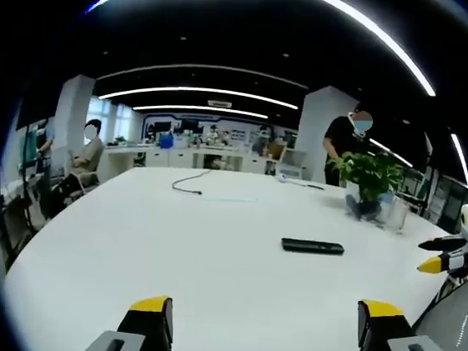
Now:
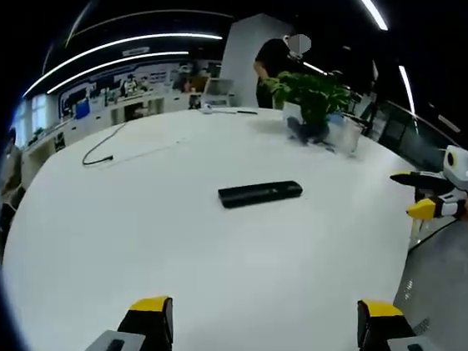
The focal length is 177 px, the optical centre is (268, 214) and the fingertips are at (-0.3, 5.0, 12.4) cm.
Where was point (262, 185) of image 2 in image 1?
[314, 242]
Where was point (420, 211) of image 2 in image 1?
[428, 266]
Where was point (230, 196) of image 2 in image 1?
[289, 243]
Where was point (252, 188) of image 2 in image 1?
[306, 242]
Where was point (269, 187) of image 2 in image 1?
[320, 244]
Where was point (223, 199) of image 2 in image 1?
[284, 244]
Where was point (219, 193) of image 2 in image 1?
[282, 240]
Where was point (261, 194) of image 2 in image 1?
[312, 247]
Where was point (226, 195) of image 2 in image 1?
[287, 242]
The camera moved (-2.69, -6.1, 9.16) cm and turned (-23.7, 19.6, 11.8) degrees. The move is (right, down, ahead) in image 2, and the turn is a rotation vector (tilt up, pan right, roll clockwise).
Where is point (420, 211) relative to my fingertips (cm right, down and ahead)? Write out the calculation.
In image 1: (428, 266)
Lens distortion: too large to triangulate
Depth by eye ≈ 19.1 cm
Right of the camera ≈ 22.7 cm
Down from the camera ≈ -0.4 cm
Offset = (right, down, depth) − fingertips = (22.7, -0.4, 19.1) − (-0.3, 5.0, 12.4) = (23.0, -5.4, 6.7) cm
Would closing now pinch that exact spot? no
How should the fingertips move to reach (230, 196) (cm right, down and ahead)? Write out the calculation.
In image 1: (289, 243)
Lens distortion: small
Without the rotation = (289, 243) rotated by (23.7, -19.6, -11.8) degrees = (225, 170)
Shift in y = 170 − 196 = -26 px
Pixels from centre = 170 − 214 = -44 px
Depth = (focal length × move down − pixels from centre × move ahead) / shift = (177 × (-6.1) − (-44) × 9.16) / (-26) = (-1079.7 − (-403.04)) / (-26) = -676.66 / (-26) = 26.0 cm
Right of the camera = (x − centre x) × depth / focal length = (230 − 268) × 26.0 / 177 = -5.6 cm
Down from the camera = (y − centre y) × depth / focal length = (196 − 214) × 26.0 / 177 = -2.6 cm
Offset = (right, down, depth) − fingertips = (-5.6, -2.6, 26.0) − (-0.3, 5.0, 12.4) = (-5.3, -7.6, 13.6) cm
Would closing now pinch that exact spot? no
